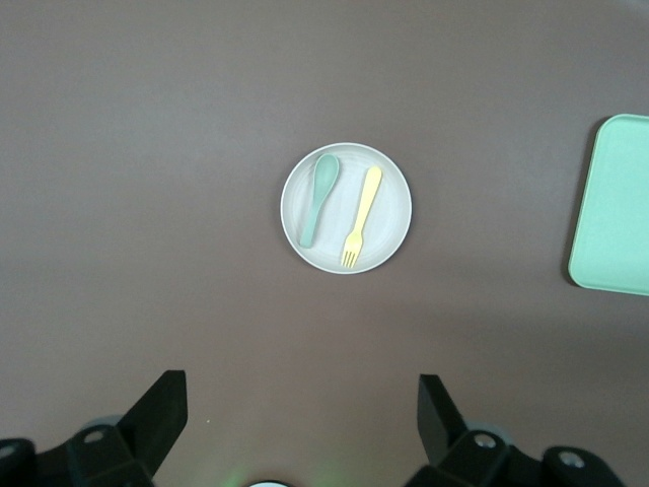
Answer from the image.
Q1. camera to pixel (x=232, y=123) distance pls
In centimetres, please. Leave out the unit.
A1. 61.2

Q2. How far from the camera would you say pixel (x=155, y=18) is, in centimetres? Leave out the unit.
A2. 59.4

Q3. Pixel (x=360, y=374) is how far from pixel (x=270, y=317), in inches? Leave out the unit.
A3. 7.0

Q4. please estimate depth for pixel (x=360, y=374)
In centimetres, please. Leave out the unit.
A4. 65.6

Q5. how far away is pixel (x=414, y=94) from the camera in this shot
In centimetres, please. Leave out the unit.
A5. 59.7

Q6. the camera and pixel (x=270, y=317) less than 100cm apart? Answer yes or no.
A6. yes

